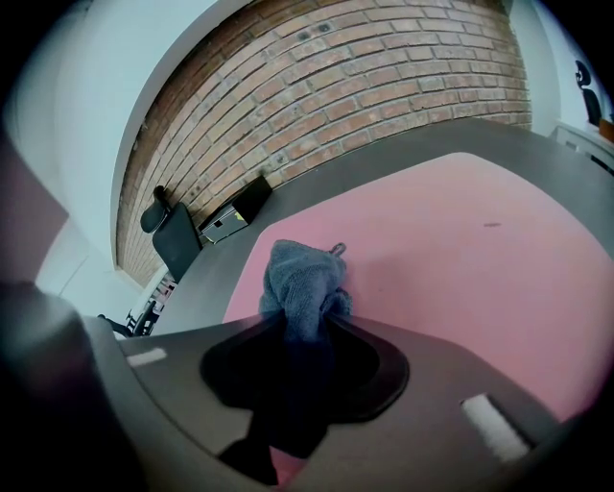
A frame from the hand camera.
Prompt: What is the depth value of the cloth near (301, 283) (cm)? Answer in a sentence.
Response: The distance between the camera and the cloth near (301, 283) comes out to 10.0 cm.

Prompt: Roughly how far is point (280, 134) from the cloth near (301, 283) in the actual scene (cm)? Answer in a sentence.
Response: Taking depth into account, point (280, 134) and the cloth near (301, 283) are 54.6 cm apart.

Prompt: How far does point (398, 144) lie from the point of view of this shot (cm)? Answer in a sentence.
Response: The distance between the lens and point (398, 144) is 31.8 cm.

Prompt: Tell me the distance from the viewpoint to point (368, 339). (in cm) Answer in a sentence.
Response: Point (368, 339) is at a depth of 6.0 cm.

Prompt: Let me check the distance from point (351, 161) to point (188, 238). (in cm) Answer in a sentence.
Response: The distance of point (351, 161) from point (188, 238) is about 78.9 cm.

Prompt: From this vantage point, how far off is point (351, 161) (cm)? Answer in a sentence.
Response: The distance between the camera and point (351, 161) comes out to 37.2 cm.

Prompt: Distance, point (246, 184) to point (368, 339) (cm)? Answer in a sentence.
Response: Point (246, 184) and point (368, 339) sit about 66.9 cm from each other.

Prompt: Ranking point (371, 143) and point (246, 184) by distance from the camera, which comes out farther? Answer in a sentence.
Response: Out of point (371, 143) and point (246, 184), the one further from the camera is point (246, 184).

